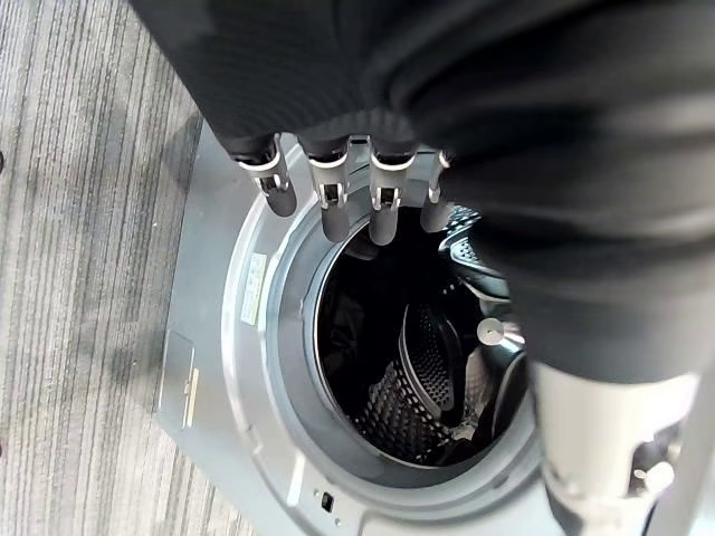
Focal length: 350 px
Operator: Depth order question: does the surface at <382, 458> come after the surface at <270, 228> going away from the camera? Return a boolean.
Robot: False
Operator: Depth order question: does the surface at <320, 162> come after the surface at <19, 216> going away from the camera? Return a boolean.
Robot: False
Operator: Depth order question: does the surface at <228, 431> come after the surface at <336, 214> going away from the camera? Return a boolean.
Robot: True
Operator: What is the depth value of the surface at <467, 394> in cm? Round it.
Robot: Approx. 62 centimeters.
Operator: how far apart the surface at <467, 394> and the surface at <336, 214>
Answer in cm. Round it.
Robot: Approx. 54 centimeters.
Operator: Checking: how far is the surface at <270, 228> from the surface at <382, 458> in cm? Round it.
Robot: Approx. 27 centimeters.
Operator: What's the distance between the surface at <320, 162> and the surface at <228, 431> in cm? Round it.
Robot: Approx. 39 centimeters.
